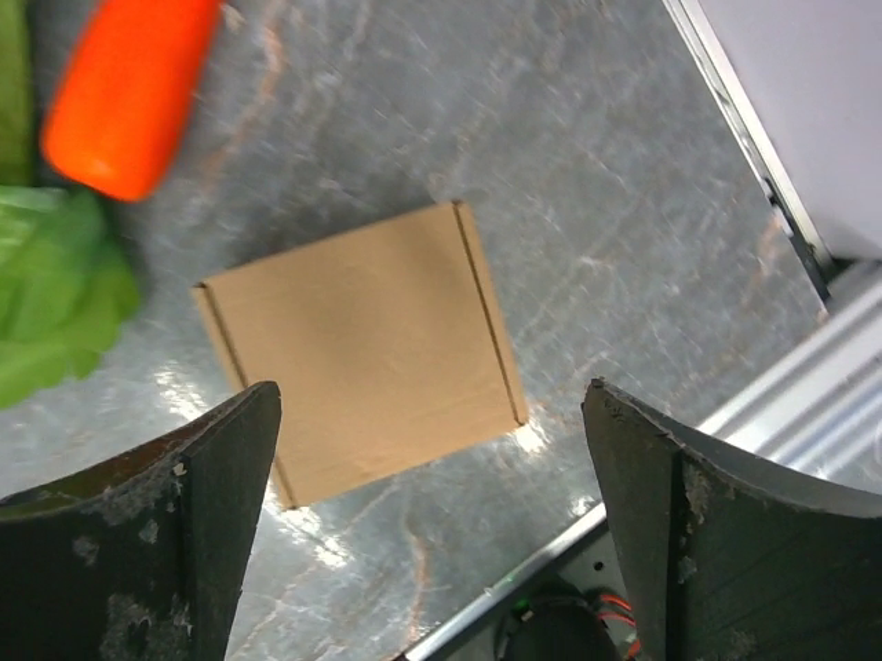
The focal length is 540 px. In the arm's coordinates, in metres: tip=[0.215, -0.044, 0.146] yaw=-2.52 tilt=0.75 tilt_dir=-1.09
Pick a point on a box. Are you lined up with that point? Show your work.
Box: at (375, 327)
Where the gripper would land if it went straight down: (408, 350)
Error right in the image ≈ -0.012 m
Error up in the image ≈ 0.010 m
Image right, in the arm's axes = (cos(yaw), sin(yaw)) = (cos(-2.52), sin(-2.52)) = (-0.813, -0.582)
Image up, in the arm's axes = (-sin(yaw), cos(yaw)) = (0.582, -0.813)
Move = error right · image right + error up · image up = -0.012 · (-0.813, -0.582) + 0.010 · (0.582, -0.813) = (0.016, -0.001) m
New position = tip + move = (0.215, -0.044) + (0.016, -0.001) = (0.231, -0.045) m
Distance to move = √(0.016² + (-0.001)²) = 0.016 m
Lined up (within 0.02 m)? 0.016 < 0.02, so yes
